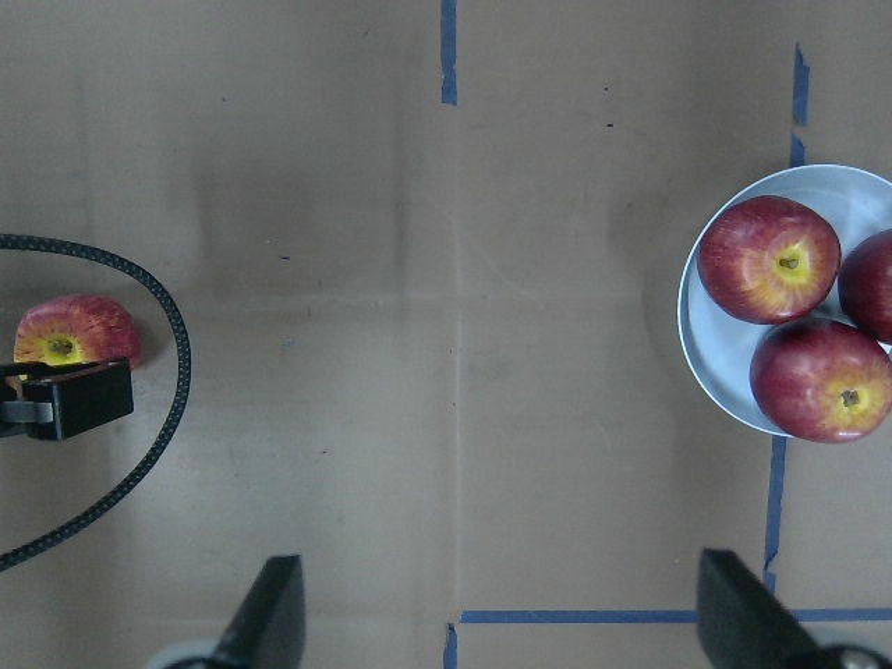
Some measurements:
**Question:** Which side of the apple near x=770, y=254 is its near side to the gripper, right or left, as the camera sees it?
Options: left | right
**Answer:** left

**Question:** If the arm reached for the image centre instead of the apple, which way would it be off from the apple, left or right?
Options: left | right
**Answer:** left

